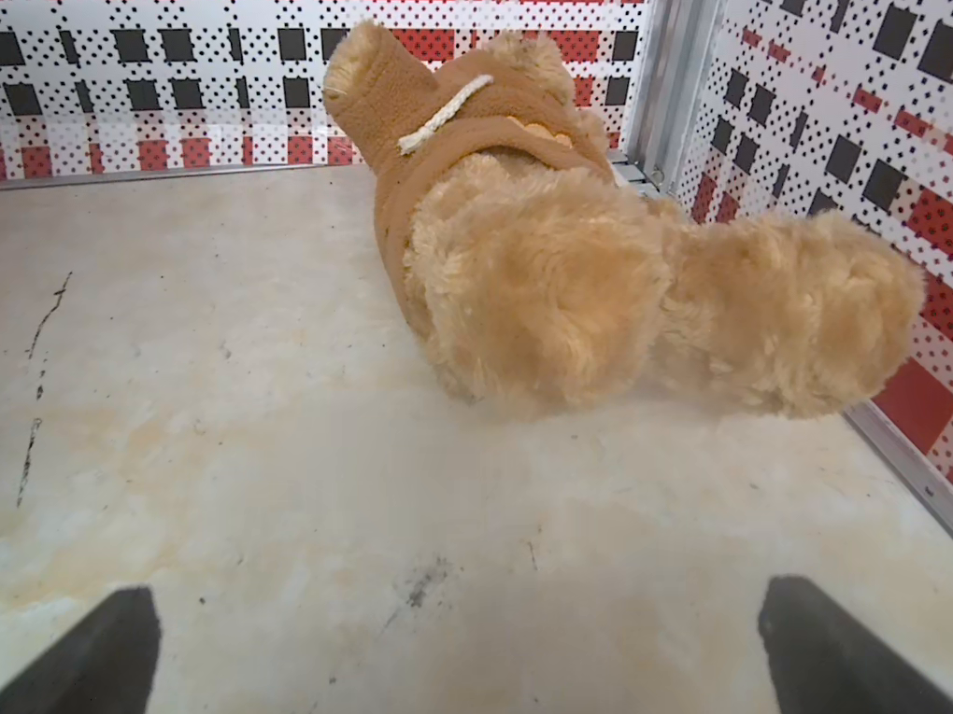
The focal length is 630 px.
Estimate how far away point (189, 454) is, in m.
0.253
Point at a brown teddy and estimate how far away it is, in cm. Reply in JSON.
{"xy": [569, 273], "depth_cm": 16.2}
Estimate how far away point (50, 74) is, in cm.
44.2
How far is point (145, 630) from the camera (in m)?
0.095
